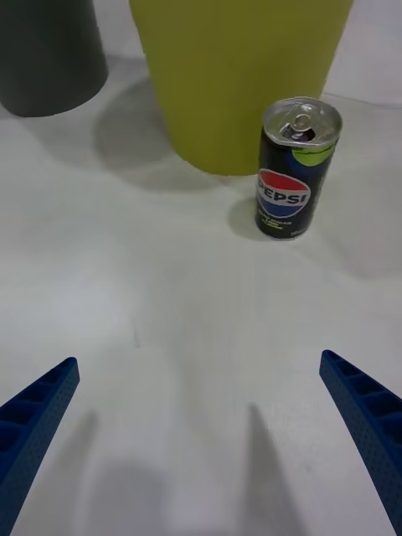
Query: From this photo, how wide is the black can, in mm? No need to be exact.
Result: 50 millimeters, roughly.
Query: In terms of distance to the camera, which is greater: the green bin @ (235, 74) or the gray bin @ (45, 54)?
Result: The gray bin is the farther one.
Query: I need the length of the black can. In mm, please. No need to be exact.
Result: 111 millimeters or so.
Query: What's the depth to the black can, in mm? No need to be exact.
Result: It's roughly 224 millimeters from the lens.
